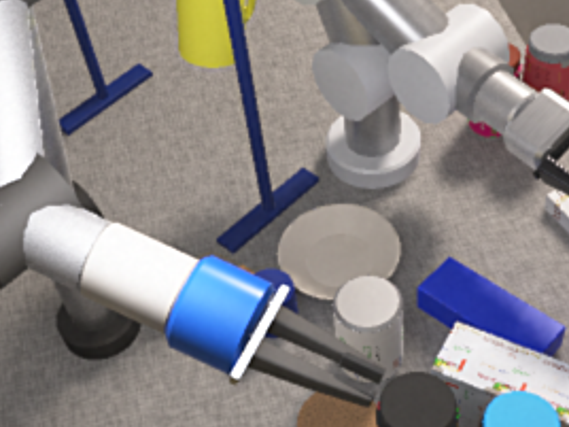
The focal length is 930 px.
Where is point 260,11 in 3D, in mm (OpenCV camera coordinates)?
(-36, -309, 1499)

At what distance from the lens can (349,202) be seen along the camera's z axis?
4.003 feet

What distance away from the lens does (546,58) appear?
1.150 m

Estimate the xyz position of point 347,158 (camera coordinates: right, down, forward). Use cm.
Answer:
(8.1, -7.1, 122.4)

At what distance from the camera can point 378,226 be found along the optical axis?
3.823 feet

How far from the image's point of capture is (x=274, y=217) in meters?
1.210

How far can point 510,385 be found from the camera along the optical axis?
0.938 m

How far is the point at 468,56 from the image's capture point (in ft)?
3.425

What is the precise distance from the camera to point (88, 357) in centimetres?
109.2

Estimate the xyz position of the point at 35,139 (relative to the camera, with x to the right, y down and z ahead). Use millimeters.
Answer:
(-177, -52, 685)

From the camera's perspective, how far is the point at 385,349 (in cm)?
98.8

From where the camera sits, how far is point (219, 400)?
1044mm
